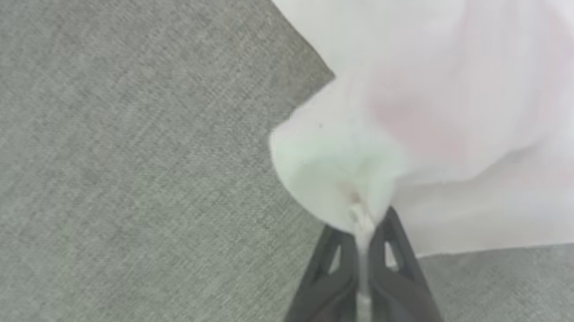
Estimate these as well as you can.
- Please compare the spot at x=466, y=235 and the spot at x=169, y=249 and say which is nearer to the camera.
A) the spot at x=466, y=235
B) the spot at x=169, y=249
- A
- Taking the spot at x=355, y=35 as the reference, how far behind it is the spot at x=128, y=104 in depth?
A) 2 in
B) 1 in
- B
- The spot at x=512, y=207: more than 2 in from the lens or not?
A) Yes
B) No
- A
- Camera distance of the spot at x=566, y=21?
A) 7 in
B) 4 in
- B
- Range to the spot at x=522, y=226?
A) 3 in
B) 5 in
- B
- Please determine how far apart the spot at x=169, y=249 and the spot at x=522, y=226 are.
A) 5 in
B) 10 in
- A
